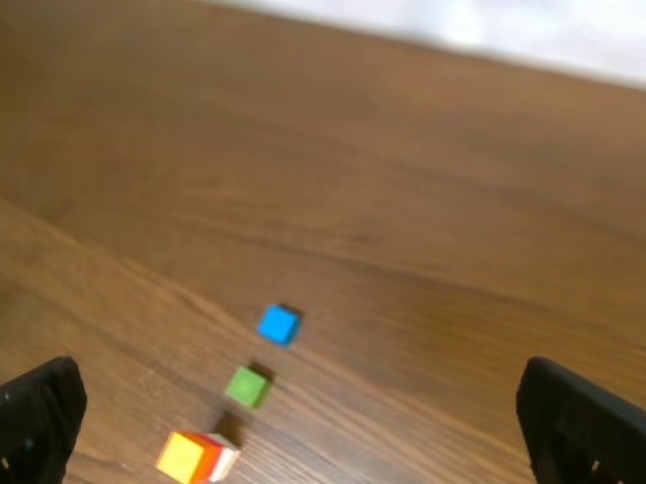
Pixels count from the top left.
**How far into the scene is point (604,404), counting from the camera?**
3.0 inches

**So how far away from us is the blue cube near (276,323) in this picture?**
15.1 inches

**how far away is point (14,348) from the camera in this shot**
16.9 inches

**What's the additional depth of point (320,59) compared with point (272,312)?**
5.9 inches

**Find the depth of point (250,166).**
19.2 inches

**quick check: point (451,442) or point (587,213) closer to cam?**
Point (451,442)

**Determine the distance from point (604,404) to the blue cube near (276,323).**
12.7 inches

